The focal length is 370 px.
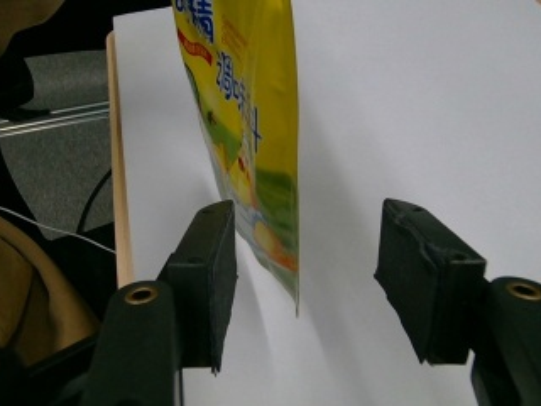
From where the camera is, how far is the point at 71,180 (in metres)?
1.15

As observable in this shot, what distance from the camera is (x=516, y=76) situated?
14.55 inches

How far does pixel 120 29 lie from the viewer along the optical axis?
42.7 centimetres

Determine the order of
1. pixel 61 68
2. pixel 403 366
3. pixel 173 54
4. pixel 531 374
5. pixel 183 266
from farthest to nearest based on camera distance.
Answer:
pixel 61 68, pixel 173 54, pixel 403 366, pixel 183 266, pixel 531 374

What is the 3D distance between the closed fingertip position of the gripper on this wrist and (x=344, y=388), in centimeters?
15.5

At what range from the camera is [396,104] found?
0.35 metres

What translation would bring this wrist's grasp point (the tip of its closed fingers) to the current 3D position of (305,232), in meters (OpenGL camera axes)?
(0.016, -0.016, -0.166)

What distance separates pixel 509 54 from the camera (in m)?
0.39

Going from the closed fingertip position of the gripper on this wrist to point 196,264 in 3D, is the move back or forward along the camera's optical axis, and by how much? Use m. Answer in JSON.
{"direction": "back", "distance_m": 0.041}

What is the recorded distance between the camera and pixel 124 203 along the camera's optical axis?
305mm

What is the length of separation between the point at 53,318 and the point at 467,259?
11.57 inches

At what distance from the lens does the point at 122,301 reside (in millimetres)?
66

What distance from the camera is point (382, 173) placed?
1.007 feet

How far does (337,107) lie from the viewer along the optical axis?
0.35 meters

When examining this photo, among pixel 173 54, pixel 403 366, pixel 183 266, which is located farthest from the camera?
pixel 173 54

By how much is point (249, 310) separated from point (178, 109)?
20.7 centimetres

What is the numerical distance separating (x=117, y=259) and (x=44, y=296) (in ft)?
0.21

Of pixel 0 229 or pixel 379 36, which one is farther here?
pixel 379 36

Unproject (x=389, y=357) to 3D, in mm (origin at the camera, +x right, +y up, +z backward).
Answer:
(75, -97, -229)

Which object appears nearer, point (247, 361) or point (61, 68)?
point (247, 361)

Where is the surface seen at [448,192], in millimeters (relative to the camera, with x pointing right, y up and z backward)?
(145, 9, -296)

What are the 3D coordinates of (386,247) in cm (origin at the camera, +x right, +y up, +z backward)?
(3.0, -1.2, -9.4)

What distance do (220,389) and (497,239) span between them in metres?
0.22

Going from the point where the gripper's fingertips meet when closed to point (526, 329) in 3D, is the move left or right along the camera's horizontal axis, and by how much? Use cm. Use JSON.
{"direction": "right", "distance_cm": 2.9}

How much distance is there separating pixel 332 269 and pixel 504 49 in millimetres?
329

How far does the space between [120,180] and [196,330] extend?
0.27 metres

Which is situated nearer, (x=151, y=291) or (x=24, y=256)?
(x=151, y=291)
